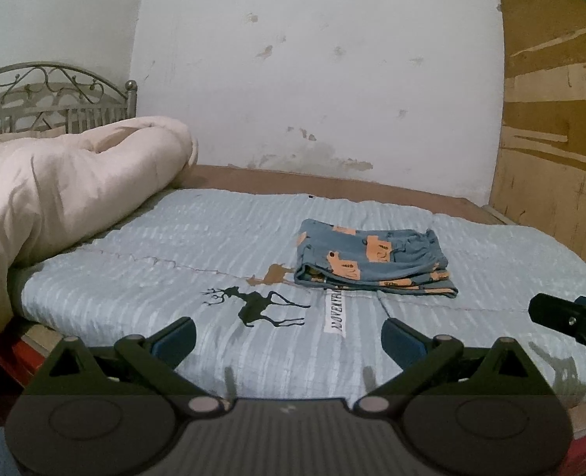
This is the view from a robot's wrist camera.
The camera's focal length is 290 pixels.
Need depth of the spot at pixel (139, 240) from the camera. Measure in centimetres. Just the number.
46.1
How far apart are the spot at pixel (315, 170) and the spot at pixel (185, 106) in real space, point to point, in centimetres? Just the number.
88.9
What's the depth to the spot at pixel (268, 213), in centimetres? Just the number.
63.9
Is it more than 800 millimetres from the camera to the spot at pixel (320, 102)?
yes
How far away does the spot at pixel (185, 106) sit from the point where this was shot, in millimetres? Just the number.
1554
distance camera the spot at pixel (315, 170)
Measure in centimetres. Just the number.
157.0
